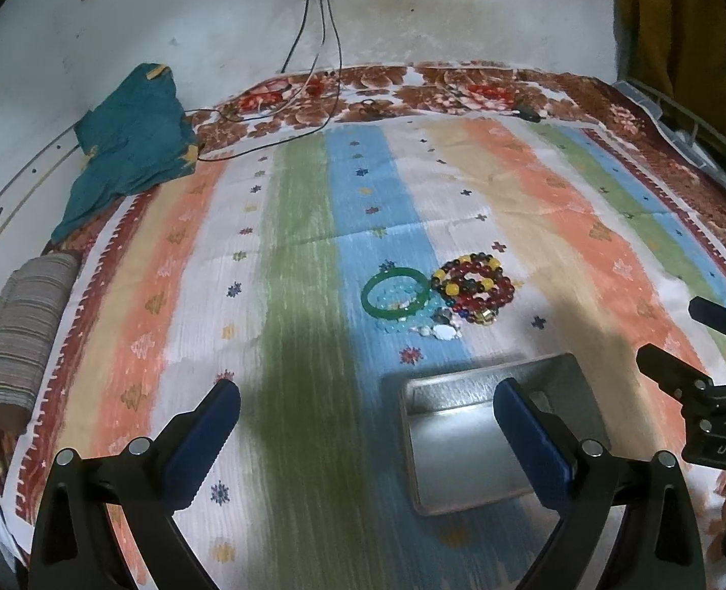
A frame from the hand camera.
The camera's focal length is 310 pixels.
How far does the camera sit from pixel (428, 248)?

375 millimeters

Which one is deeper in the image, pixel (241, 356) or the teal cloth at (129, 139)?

the teal cloth at (129, 139)

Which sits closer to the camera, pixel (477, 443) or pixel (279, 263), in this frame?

pixel (477, 443)

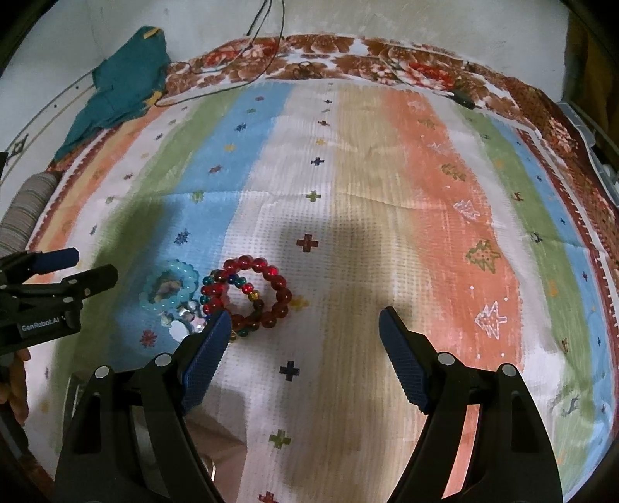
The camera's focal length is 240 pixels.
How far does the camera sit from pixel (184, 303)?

199 millimeters

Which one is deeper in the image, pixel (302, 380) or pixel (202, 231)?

pixel (202, 231)

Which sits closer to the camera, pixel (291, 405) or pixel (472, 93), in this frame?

pixel (291, 405)

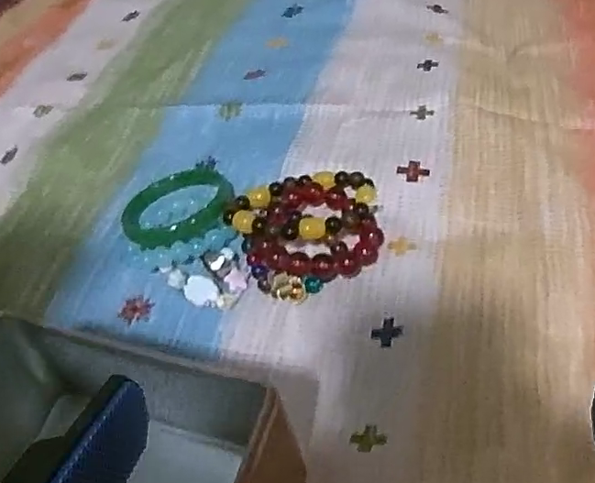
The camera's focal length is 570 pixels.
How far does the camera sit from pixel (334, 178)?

344 millimeters

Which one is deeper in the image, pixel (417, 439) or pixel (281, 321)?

pixel (281, 321)

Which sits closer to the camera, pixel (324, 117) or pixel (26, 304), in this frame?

pixel (26, 304)

